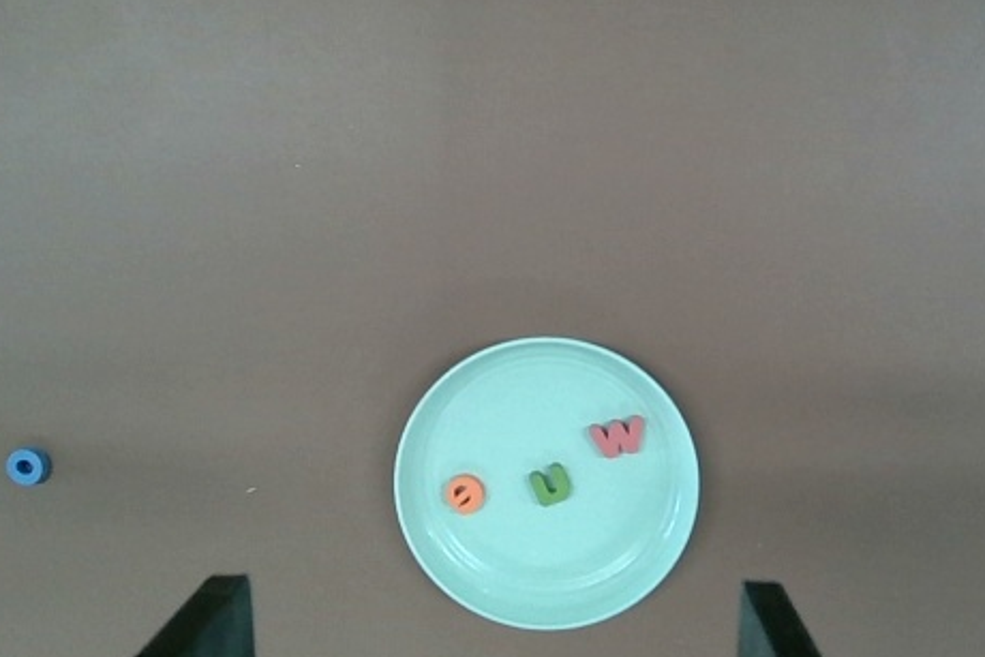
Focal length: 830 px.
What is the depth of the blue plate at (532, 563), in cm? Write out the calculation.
Real size ≈ 19.8 cm
Opposite edges: (395, 483), (696, 483)
Apparent size = 696 - 395 = 301 px
Depth = focal length * real size / apparent size = 830 * 19.8 / 301 = 54.6 cm
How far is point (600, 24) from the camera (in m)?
0.523
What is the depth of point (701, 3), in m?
0.520
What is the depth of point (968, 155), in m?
0.528
